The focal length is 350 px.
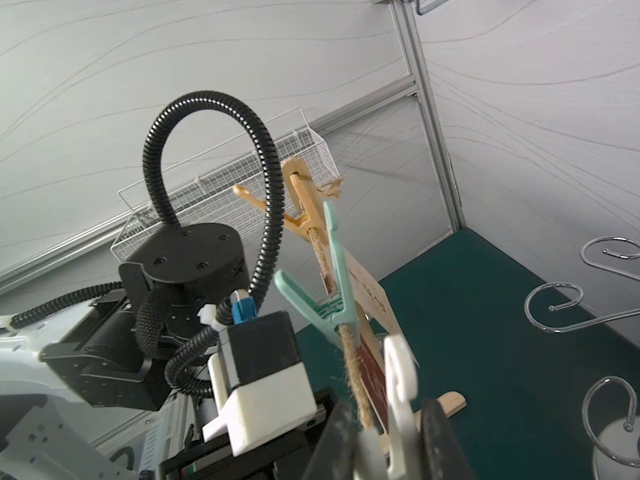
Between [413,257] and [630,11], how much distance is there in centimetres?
68.3

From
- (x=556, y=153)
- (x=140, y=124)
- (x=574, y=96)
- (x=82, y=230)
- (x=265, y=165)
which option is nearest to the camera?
(x=265, y=165)

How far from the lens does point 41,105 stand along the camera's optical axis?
631mm

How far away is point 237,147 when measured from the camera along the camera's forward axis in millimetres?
718

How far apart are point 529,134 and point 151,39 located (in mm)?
636

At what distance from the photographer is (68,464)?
0.508 metres

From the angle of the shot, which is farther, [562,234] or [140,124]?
[140,124]

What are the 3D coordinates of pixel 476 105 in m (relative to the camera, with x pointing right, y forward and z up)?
(0.291, 0.597, 0.232)

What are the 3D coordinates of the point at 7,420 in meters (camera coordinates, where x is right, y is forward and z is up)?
(-0.326, 0.452, -0.178)

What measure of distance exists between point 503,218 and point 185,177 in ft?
2.111

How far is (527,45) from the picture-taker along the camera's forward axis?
0.426m

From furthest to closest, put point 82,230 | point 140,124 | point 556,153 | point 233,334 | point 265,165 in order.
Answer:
point 82,230, point 140,124, point 556,153, point 265,165, point 233,334

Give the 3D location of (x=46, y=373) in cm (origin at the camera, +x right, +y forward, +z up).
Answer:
(-20.4, 31.6, -9.4)

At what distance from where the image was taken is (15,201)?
0.678m

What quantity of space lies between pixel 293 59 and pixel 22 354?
0.569 metres

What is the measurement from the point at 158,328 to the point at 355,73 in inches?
24.36

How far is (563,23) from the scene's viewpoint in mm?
362

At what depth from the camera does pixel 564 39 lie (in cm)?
37.0

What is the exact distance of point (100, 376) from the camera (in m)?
0.264

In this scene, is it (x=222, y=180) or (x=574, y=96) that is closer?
(x=574, y=96)

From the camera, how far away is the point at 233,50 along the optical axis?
65.5cm

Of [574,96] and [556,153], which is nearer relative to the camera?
[574,96]

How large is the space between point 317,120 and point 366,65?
5.82 inches
